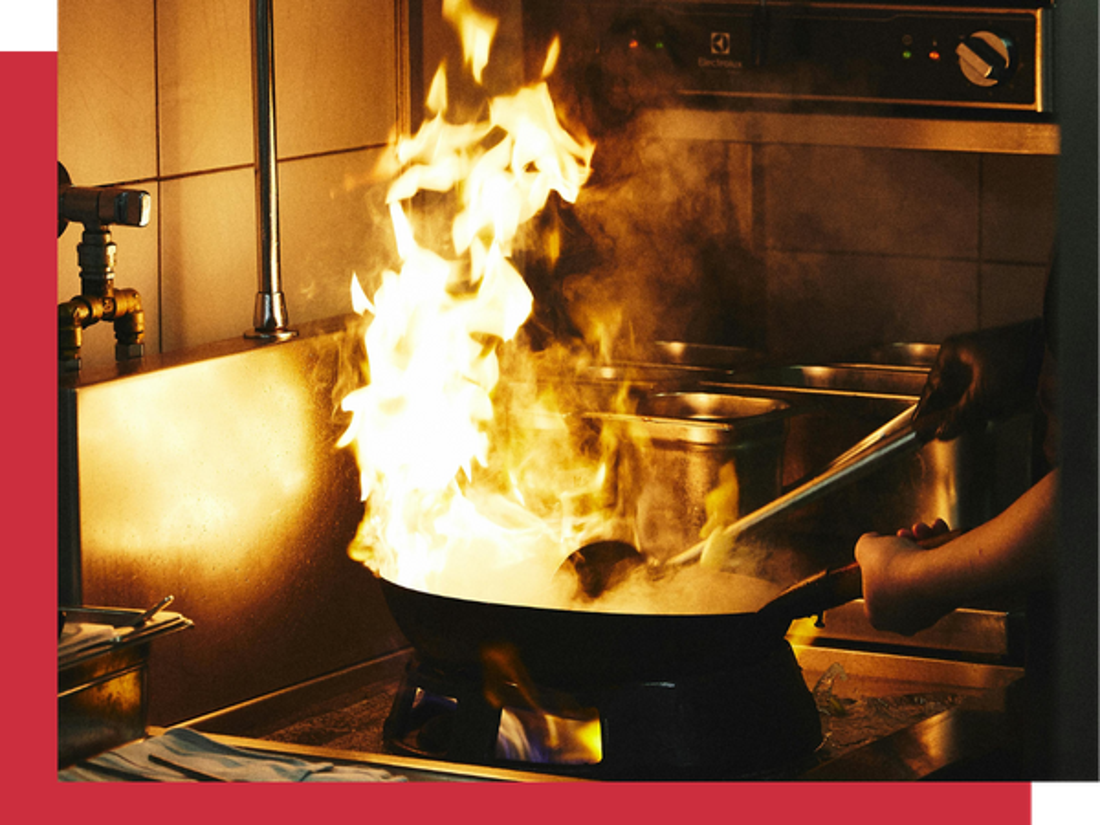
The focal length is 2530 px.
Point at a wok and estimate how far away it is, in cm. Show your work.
Pixel: (607, 633)
Edge pixels: (409, 640), (857, 596)
Span in pixels = √((857 − 409)² + (640 − 596)²) = 450 px
Physical span ≈ 35.9 cm
Distance from the camera = focal length × physical span / span in pixels = 2530 × 35.9 / 450 = 201.8 cm
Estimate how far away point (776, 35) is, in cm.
236.1
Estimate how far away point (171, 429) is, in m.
2.183
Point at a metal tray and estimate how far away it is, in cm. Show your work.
Pixel: (107, 682)
Edge pixels: (63, 767), (140, 611)
Span in pixels = √((140 − 63)² + (767 − 611)²) = 174 px
Physical span ≈ 13.7 cm
Distance from the camera = focal length × physical span / span in pixels = 2530 × 13.7 / 174 = 199.2 cm
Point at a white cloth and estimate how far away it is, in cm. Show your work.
Pixel: (209, 765)
Edge pixels: (59, 772), (404, 780)
Span in pixels = √((404 − 59)² + (780 − 772)²) = 345 px
Physical span ≈ 26.9 cm
Distance from the camera = focal length × physical span / span in pixels = 2530 × 26.9 / 345 = 197.3 cm
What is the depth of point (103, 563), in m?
2.116
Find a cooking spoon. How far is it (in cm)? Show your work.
Pixel: (723, 541)
Edge pixels: (558, 574), (932, 431)
Span in pixels = √((932 − 558)² + (574 − 431)²) = 400 px
Physical span ≈ 35.1 cm
Distance from the camera = focal length × physical span / span in pixels = 2530 × 35.1 / 400 = 222.0 cm
